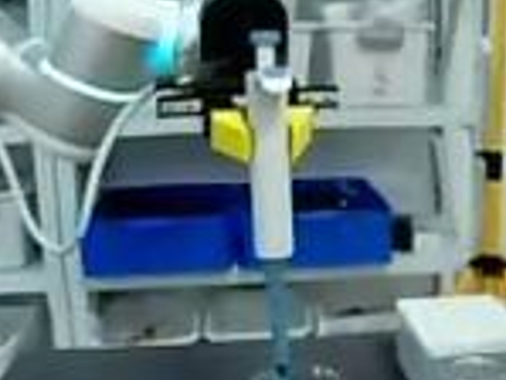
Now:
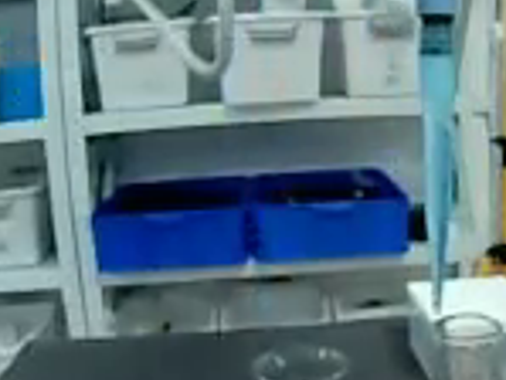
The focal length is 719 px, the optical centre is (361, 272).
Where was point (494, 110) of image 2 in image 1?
[478, 123]
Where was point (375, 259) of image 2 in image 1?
[358, 268]
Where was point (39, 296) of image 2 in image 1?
[23, 299]
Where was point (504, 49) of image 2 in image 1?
[490, 62]
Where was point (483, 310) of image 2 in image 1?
[478, 340]
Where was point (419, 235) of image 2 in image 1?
[402, 246]
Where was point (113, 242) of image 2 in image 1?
[99, 247]
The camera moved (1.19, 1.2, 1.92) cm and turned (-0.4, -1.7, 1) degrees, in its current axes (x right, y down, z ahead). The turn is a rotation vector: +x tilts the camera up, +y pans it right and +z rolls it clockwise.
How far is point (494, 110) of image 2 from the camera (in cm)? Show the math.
Match in image 1: (478, 123)
Lens distortion: too large to triangulate
Depth ~ 191.1 cm
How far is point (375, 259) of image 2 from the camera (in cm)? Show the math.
Match in image 1: (358, 268)
Lens distortion: small
Corrected for the turn = (358, 268) rotated by (0.4, 1.7, -1) degrees = (379, 263)
Shift in x = 379 - 375 = 4 px, too small to triangulate
Depth ~ 193.7 cm
